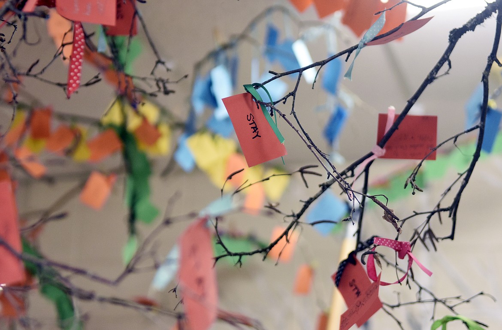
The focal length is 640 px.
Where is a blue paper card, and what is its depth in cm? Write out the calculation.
Location: (221, 89)
Endpoints: (220, 65), (221, 119)
Span in pixels = √((221 − 220)² + (119 − 65)²) = 54 px
True span ≈ 11.2 cm
Distance = focal length × true span / span in pixels = 640 × 11.2 / 54 = 132.7 cm
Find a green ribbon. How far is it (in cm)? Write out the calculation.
Location: (264, 108)
Endpoints: (252, 84), (283, 142)
Span in pixels = √((283 − 252)² + (142 − 84)²) = 66 px
True span ≈ 7.4 cm
Distance = focal length × true span / span in pixels = 640 × 7.4 / 66 = 71.8 cm
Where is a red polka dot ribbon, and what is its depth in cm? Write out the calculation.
Location: (75, 59)
Endpoints: (68, 98), (80, 22)
Span in pixels = √((80 − 68)² + (98 − 22)²) = 77 px
True span ≈ 9.3 cm
Distance = focal length × true span / span in pixels = 640 × 9.3 / 77 = 77.3 cm
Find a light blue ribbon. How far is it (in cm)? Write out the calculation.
Location: (366, 40)
Endpoints: (344, 76), (384, 11)
Span in pixels = √((384 − 344)² + (76 − 11)²) = 76 px
True span ≈ 8.0 cm
Distance = focal length × true span / span in pixels = 640 × 8.0 / 76 = 67.4 cm
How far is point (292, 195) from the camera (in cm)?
165.3
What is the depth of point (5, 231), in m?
0.940
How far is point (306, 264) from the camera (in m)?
1.697
